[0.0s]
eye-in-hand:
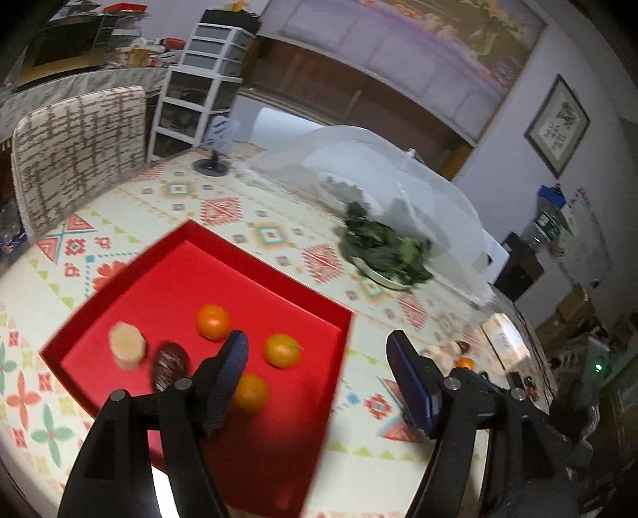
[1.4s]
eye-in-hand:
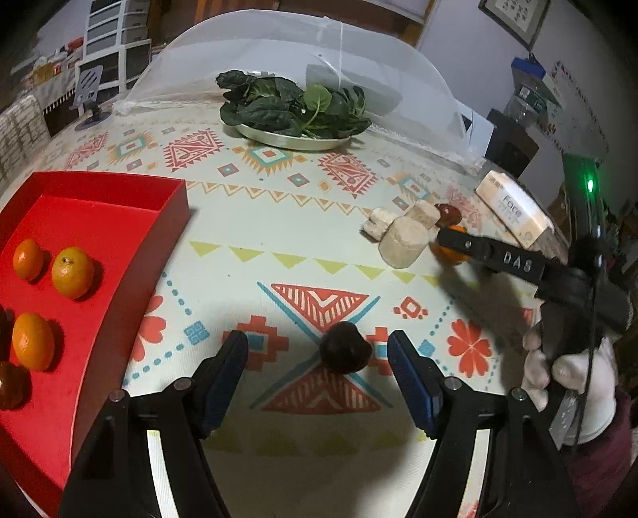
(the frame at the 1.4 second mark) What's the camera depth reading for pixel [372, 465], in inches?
Approximately 4.0 in.
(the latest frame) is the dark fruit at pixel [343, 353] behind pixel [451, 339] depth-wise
No.
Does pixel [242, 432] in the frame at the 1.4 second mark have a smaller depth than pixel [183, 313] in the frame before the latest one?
Yes.
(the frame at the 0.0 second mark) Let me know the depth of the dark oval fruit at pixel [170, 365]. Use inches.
Approximately 6.0 in.
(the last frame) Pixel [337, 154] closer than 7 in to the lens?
No.
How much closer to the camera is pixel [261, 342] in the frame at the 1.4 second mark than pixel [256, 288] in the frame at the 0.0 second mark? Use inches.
6.1 in.
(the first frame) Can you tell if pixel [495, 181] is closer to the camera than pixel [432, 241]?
No.
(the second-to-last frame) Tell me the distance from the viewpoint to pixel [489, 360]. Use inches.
Approximately 16.3 in.
